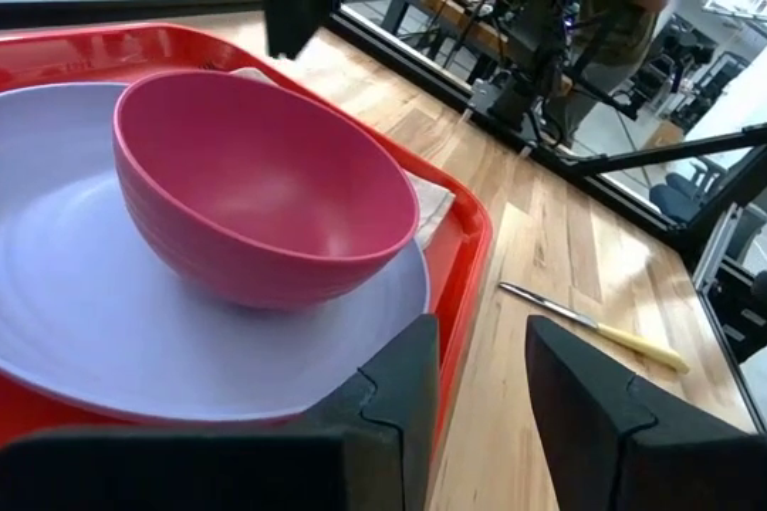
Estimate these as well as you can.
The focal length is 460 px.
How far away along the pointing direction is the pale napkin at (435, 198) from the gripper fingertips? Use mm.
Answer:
356 millimetres
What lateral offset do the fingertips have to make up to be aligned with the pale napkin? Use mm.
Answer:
Left 22 millimetres
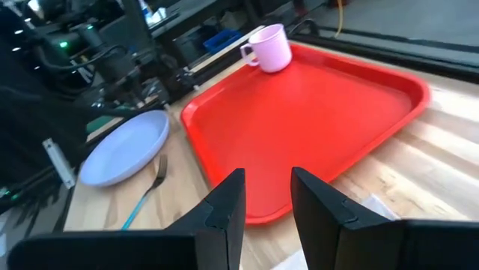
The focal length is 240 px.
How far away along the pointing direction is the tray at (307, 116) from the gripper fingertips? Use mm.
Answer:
334 millimetres
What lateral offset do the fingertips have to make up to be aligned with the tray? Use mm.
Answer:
Right 105 millimetres
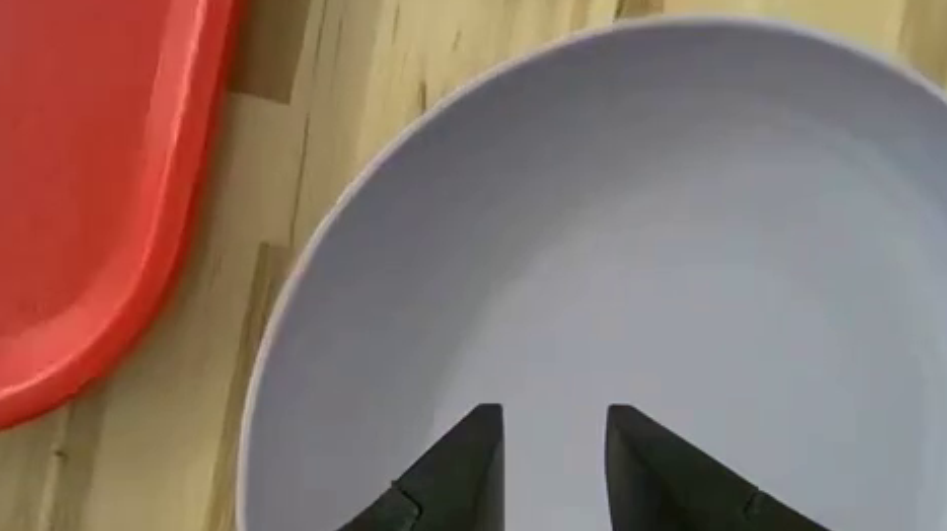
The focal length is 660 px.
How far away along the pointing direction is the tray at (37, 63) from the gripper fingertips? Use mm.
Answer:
95 millimetres
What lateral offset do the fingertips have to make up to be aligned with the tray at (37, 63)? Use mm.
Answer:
Left 138 millimetres
